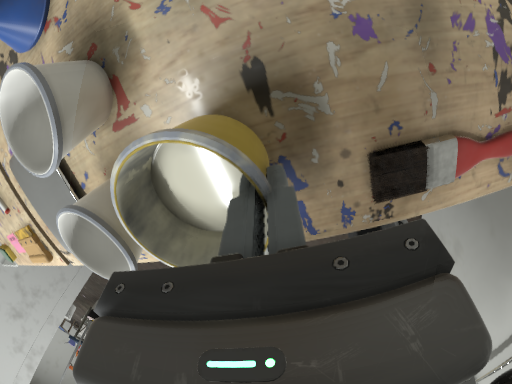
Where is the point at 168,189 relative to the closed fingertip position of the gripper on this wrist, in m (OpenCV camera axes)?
(-0.075, 0.005, 0.026)

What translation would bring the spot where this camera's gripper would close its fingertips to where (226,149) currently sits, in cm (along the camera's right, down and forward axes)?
(-2.0, -1.3, -4.4)

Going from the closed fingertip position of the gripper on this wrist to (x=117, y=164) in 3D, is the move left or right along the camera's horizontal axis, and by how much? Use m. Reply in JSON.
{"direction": "left", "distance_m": 0.086}

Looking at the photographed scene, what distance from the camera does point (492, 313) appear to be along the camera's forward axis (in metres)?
0.469

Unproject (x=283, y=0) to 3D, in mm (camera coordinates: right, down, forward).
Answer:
(21, -147, 139)

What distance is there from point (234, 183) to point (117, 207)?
0.084m

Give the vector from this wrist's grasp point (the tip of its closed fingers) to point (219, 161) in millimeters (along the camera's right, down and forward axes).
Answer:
(-31, -14, 7)

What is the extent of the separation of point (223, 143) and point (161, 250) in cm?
10.4

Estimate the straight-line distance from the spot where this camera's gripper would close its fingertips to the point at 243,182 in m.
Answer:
0.021

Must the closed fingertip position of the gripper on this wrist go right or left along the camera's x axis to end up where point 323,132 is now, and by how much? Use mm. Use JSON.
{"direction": "right", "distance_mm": 53}

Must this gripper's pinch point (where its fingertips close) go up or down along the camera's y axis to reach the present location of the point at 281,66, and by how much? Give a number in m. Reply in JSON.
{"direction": "up", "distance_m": 0.093}

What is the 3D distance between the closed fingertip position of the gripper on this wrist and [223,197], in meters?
0.040

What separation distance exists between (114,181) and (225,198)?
8.1 cm

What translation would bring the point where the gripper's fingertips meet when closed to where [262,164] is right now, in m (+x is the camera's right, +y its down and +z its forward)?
(-0.002, -0.010, -0.006)

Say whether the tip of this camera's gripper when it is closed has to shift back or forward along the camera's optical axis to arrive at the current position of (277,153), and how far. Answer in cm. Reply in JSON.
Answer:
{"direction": "forward", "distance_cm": 6.1}

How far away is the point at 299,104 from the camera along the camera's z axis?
186 millimetres

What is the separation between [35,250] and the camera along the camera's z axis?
1.344ft

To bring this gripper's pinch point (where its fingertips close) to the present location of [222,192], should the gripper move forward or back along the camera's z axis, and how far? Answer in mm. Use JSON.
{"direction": "forward", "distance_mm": 21}

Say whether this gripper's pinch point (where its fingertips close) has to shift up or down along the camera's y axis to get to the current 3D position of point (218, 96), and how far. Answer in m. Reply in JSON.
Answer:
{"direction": "up", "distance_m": 0.075}

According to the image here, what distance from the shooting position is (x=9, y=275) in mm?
1022
